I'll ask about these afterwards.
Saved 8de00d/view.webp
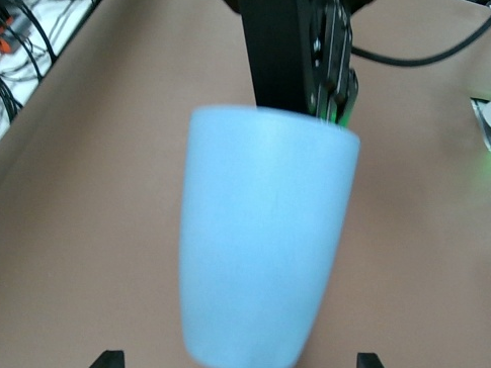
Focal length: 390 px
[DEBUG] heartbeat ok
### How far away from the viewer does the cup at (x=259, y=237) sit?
16.2 centimetres

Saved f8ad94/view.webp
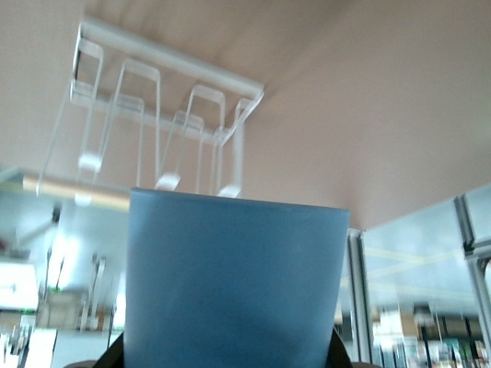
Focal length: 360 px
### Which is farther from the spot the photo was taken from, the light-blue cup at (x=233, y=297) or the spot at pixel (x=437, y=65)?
the spot at pixel (x=437, y=65)

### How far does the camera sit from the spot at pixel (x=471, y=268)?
100.8 centimetres

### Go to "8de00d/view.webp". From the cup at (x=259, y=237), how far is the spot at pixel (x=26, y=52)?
82.4 centimetres

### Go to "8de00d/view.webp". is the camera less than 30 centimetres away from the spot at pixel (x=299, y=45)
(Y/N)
Y

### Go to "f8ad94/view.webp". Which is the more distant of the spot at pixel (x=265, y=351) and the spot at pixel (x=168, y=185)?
the spot at pixel (x=168, y=185)

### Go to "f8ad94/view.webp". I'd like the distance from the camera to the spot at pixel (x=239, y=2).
36.6 centimetres

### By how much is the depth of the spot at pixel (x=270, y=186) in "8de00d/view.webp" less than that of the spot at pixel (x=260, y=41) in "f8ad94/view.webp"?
25.4 centimetres

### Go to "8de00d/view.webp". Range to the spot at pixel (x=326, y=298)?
56.3 centimetres

